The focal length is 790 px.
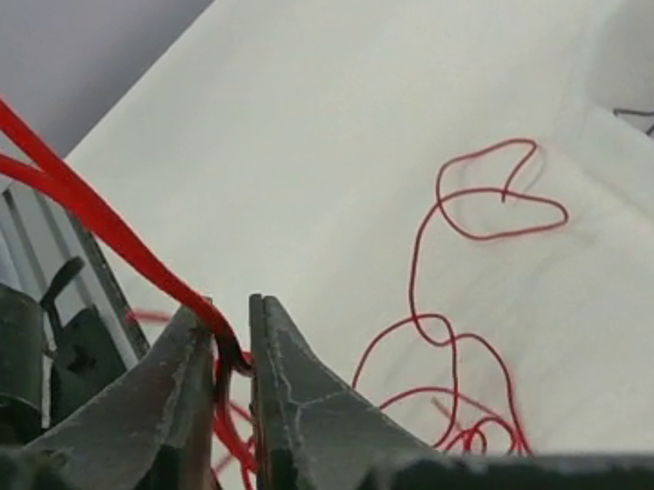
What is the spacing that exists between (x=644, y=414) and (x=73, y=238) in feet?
1.401

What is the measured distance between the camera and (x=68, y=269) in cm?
57.2

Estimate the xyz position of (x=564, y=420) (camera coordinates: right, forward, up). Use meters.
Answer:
(0.100, 0.351, -0.075)

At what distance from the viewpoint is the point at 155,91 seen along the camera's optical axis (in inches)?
24.98

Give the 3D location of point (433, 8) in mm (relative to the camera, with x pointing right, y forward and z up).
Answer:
(66, 509, 152)

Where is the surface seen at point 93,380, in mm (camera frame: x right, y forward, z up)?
(-155, 508, -89)

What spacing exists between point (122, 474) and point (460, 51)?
445mm

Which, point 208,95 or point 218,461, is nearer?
point 218,461

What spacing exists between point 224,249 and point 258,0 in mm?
226

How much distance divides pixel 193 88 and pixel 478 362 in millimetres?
336

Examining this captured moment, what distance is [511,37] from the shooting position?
0.465 m

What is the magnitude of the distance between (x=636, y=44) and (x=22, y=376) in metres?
0.325

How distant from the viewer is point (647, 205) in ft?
1.152

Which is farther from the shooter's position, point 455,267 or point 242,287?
point 242,287

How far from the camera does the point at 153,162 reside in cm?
59.2

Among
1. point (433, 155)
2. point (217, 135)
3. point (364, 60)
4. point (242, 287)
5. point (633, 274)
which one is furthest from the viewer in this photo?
point (217, 135)

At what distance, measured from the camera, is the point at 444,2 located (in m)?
0.506

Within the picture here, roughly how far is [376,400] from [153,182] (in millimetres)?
268

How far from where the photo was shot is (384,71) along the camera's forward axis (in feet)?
1.660

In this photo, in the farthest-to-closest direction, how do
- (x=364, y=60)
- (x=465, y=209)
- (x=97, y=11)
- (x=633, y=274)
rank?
(x=97, y=11) > (x=364, y=60) > (x=465, y=209) > (x=633, y=274)

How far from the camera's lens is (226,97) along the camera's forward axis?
581mm

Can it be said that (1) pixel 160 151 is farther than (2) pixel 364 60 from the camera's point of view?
Yes

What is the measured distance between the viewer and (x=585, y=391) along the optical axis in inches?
13.88
